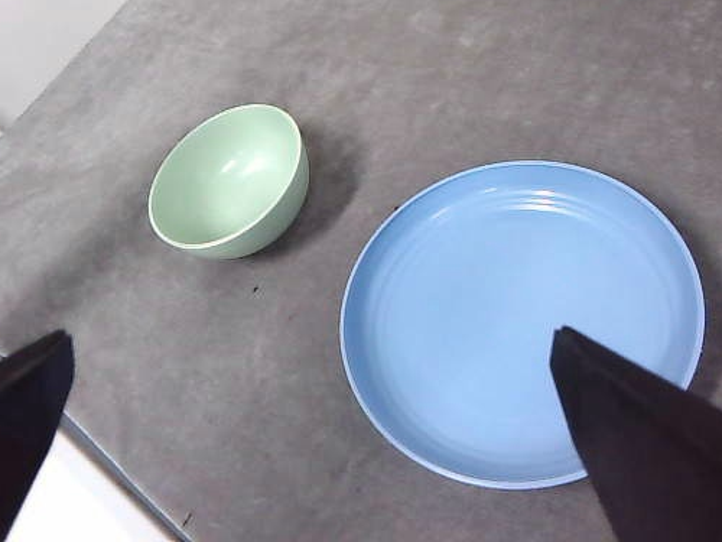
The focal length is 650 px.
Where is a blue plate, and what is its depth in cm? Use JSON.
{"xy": [513, 252], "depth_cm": 40.7}
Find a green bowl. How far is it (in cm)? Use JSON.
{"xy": [228, 191], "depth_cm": 55.2}
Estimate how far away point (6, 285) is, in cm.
62.0
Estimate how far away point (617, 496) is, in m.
0.101
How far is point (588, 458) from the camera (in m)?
0.109
